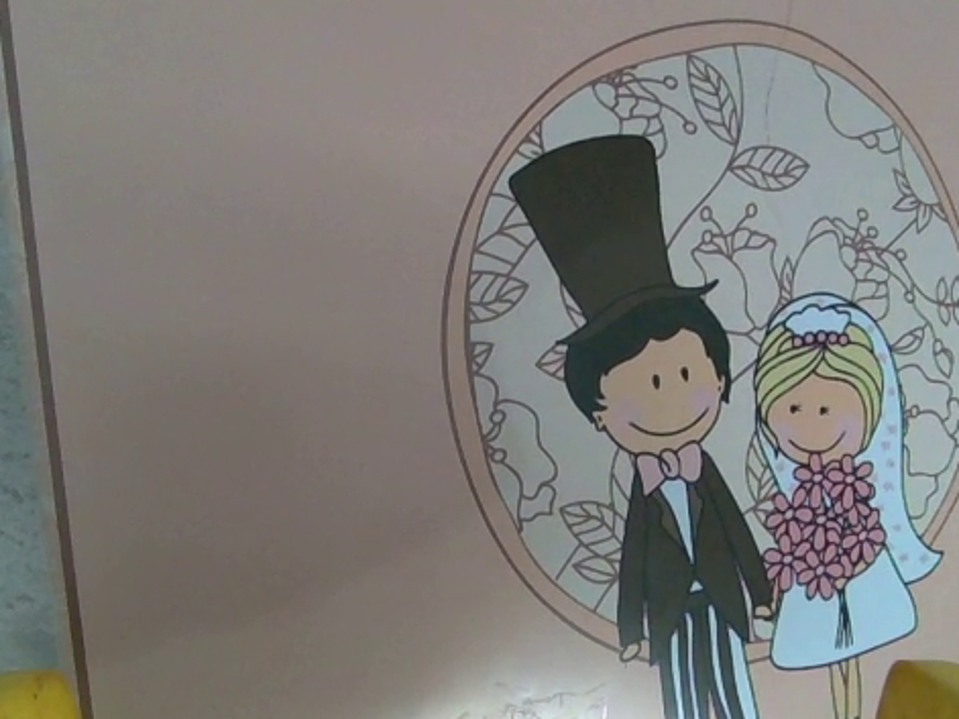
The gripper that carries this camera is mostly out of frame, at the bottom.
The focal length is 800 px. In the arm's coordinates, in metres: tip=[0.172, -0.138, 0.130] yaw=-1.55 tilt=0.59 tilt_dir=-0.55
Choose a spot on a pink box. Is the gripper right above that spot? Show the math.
Pink box: at (249, 288)
Going straight down, the gripper lands at: (399, 645)
Gap right in the picture: about -0.023 m
Gap up in the picture: about 0.054 m
Picture right, in the arm's axes = (cos(yaw), sin(yaw)) = (cos(-1.55), sin(-1.55)) = (0.021, -1.000)
Picture up, in the arm's axes = (-sin(yaw), cos(yaw)) = (1.000, 0.021)
Move = gap right * picture right + gap up * picture up = -0.023 * (0.021, -1.000) + 0.054 * (1.000, 0.021) = (0.054, 0.024) m
Goal = tip + move = (0.172, -0.138) + (0.054, 0.024) = (0.226, -0.114) m
Length of the move = sqrt(0.054^2 + 0.024^2) = 0.059 m
Lined up (within 0.02 m)? 0.059 >= 0.02, so no
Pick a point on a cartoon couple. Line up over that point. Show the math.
Cartoon couple: at (717, 512)
Going straight down, the gripper lands at: (399, 645)
Gap right in the picture: about 0.058 m
Gap up in the picture: about 0.019 m
Picture right, in the arm's axes = (cos(yaw), sin(yaw)) = (cos(-1.55), sin(-1.55)) = (0.021, -1.000)
Picture up, in the arm's axes = (-sin(yaw), cos(yaw)) = (1.000, 0.021)
Move = gap right * picture right + gap up * picture up = 0.058 * (0.021, -1.000) + 0.019 * (1.000, 0.021) = (0.020, -0.058) m
Goal = tip + move = (0.172, -0.138) + (0.020, -0.058) = (0.192, -0.196) m
Length of the move = sqrt(0.020^2 + (-0.058)^2) = 0.061 m
Lined up already (within 0.02 m)? 0.061 >= 0.02, so no
